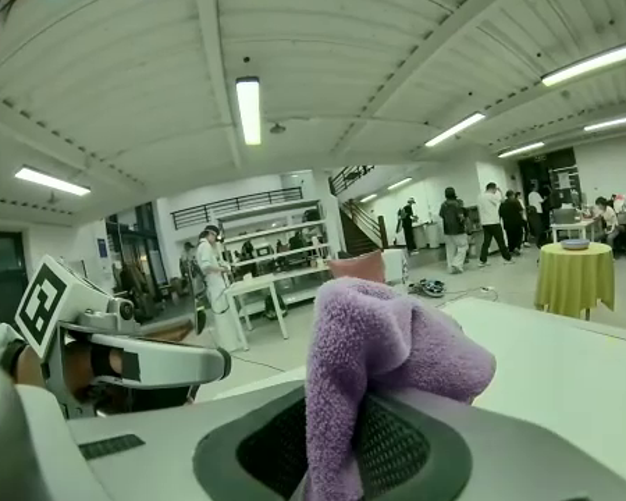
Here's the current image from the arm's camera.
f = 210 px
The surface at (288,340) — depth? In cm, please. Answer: 240.0 centimeters.
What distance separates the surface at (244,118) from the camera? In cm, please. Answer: 214.9 centimeters.
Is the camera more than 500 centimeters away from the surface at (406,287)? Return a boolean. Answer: False
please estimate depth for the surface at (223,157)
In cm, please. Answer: 358.9 centimeters.
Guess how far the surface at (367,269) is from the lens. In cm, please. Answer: 219.5 centimeters.
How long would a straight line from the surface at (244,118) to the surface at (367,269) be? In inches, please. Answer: 84.2 inches.
